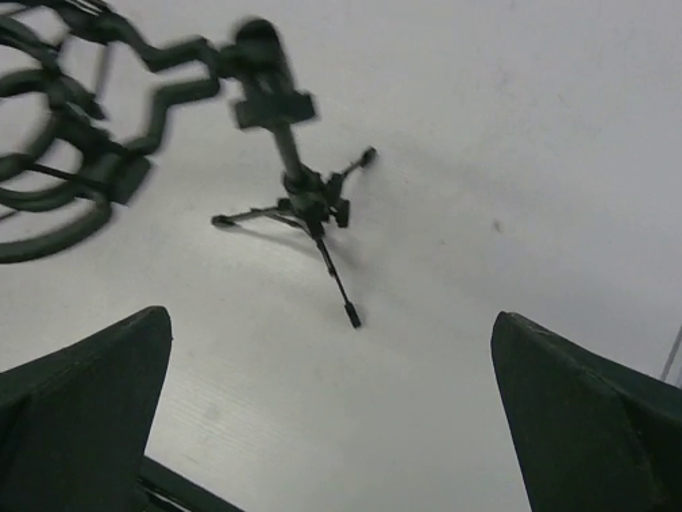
Operator: The small tripod stand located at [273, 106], left or right of the fingertips, and how much? Give it in mm.
Robot: The arm's lateral step to align the jaws with the small tripod stand is 20mm to the left.
Operator: Would moving the gripper 200mm in its pointing direction leave it still before the small tripod stand? (yes/no)
Robot: no
